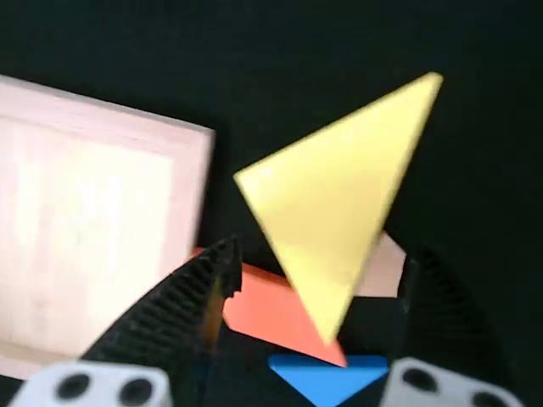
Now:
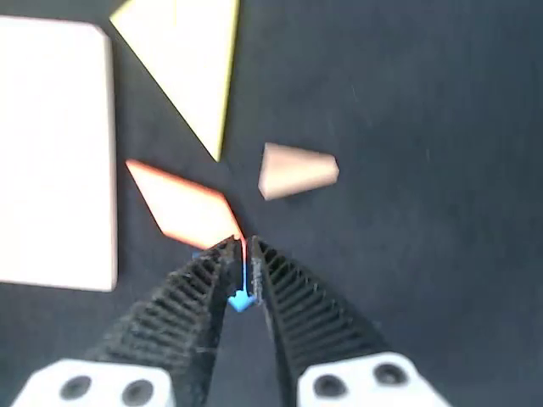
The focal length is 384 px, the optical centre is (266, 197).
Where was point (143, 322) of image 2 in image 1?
on the gripper
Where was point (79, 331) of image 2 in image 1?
out of view
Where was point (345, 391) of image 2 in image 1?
on the gripper
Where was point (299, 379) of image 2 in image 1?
on the gripper
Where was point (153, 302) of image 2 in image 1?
on the gripper
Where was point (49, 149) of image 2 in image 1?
[89, 228]
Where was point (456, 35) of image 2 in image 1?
out of view
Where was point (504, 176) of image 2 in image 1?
out of view
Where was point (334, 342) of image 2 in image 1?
on the gripper
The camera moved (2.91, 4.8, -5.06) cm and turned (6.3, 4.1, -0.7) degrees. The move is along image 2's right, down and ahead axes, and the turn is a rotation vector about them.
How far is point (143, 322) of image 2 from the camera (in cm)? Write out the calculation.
In image 1: it moves with the camera, so can't triangulate
Depth ≈ 9.1 cm
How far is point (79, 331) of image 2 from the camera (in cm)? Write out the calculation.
In image 1: out of view, so can't triangulate
Depth ≈ 21.2 cm
